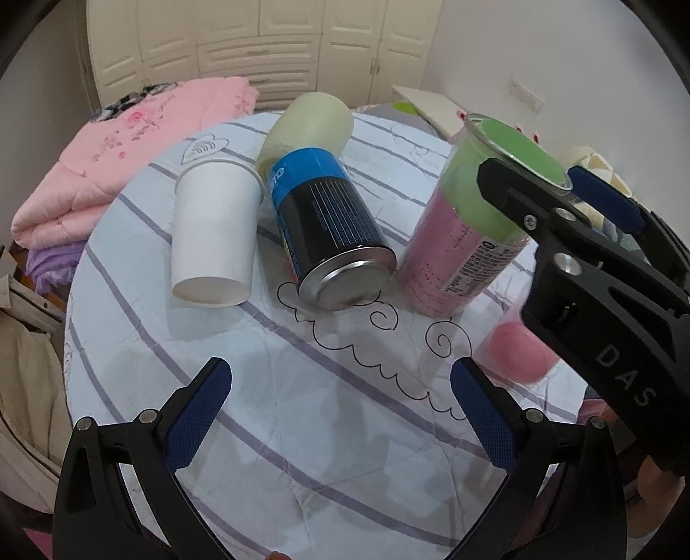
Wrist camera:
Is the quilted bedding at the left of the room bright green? No, it's pink.
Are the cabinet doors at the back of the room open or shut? Shut
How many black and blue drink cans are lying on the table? One
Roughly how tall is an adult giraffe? An adult giraffe is roughly 4.5 to 5.5 metres tall.
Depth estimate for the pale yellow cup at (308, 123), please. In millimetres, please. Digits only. 208
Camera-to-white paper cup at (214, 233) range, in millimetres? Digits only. 142
